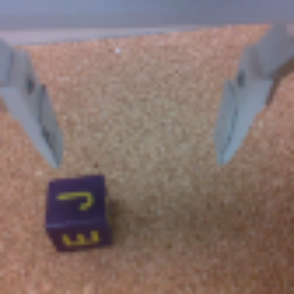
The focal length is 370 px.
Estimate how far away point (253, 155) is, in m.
0.280
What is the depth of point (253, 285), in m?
0.221
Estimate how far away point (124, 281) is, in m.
0.226
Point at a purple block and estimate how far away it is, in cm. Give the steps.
Position in the image: (75, 215)
Edge pixels: (72, 181), (80, 247)
Apparent size = √((80 - 72)² + (247 - 181)²) = 66 px
Physical size ≈ 4.1 cm
Depth = focal length · physical size / apparent size = 370 · 4.1 / 66 = 23.0 cm
